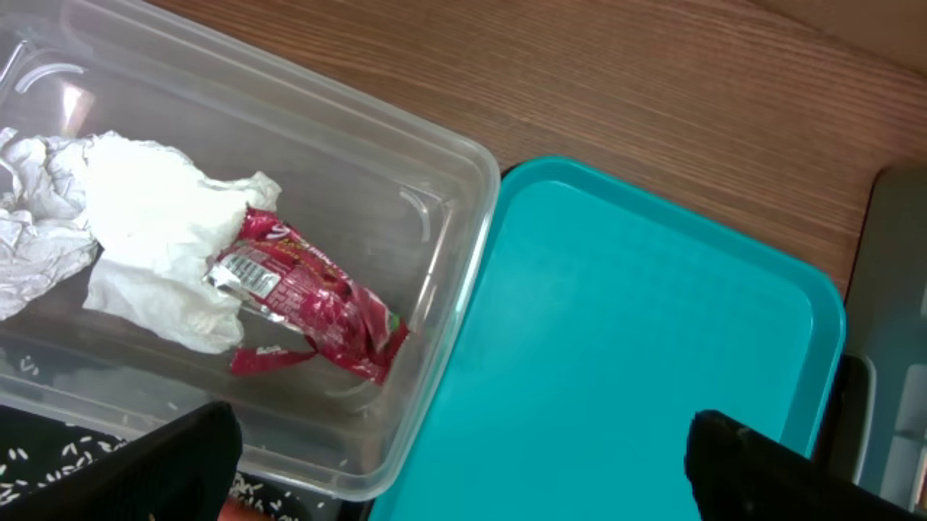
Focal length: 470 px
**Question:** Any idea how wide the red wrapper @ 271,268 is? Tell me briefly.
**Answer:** Width-wise, the red wrapper @ 271,268 comes in at 4.1 centimetres.

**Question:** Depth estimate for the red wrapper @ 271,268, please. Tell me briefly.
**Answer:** The estimated depth of the red wrapper @ 271,268 from the camera is 25.1 centimetres.

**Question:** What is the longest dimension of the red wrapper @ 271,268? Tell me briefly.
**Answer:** A ruler laid along the red wrapper @ 271,268 would read about 12.1 centimetres.

